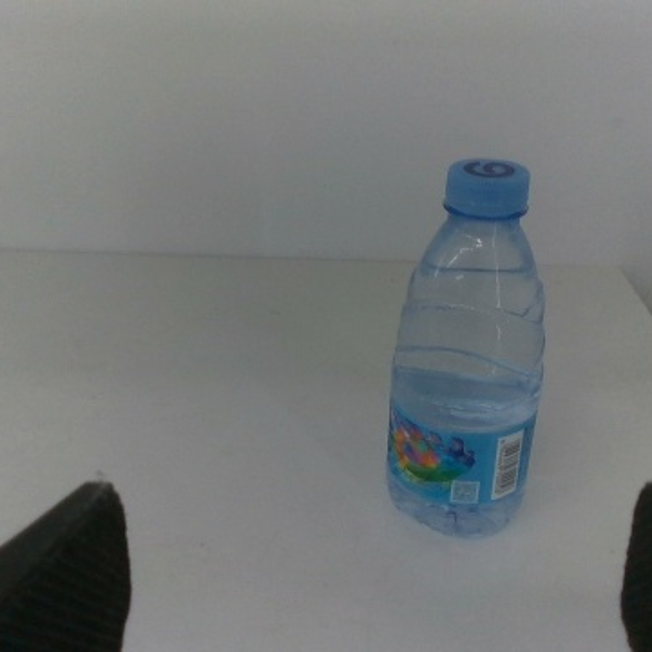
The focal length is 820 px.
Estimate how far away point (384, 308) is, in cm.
58.6
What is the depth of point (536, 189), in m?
0.623
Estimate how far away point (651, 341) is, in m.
0.561
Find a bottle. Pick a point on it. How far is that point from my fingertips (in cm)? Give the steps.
Where the fingertips would meet: at (380, 543), depth ~ 11.9 cm
Bottle: at (469, 343), depth ~ 32.9 cm
Ahead = object depth - fingertip depth = 32.9 - 11.9 = 21.0 cm
Right of the fingertips ~ 4.8 cm
Down from the fingertips ~ -2.4 cm
Distance = sqrt(ahead**2 + right**2 + down**2) = sqrt(21.0**2 + 4.8**2 + (-2.4)**2) = 21.7 cm
